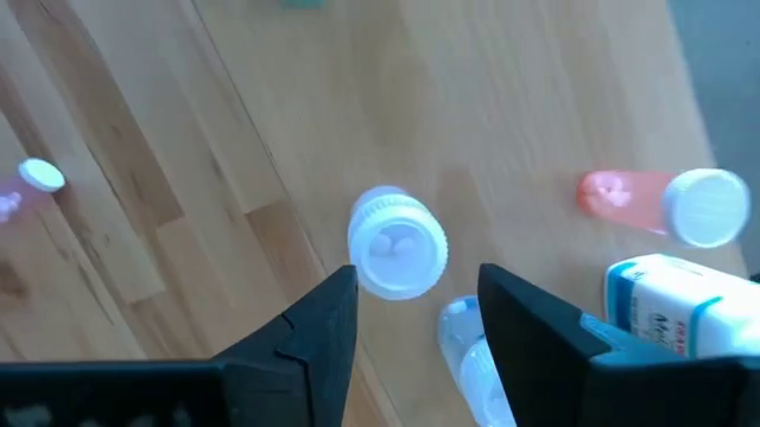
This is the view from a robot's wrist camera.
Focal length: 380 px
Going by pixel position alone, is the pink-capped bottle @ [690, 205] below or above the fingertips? In the photo, the pink-capped bottle @ [690, 205] is above the fingertips.
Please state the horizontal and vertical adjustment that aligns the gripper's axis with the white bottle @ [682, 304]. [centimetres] Go 10.5 cm to the right and 2.9 cm down.
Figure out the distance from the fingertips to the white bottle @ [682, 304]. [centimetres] It's 11.3 cm.
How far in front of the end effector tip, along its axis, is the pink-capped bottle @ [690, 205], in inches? 0.9 in forward.
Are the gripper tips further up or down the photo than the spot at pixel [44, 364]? In the photo, the gripper tips appear further up.
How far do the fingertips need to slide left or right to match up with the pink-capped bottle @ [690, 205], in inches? Maybe 3.5 in to the right.
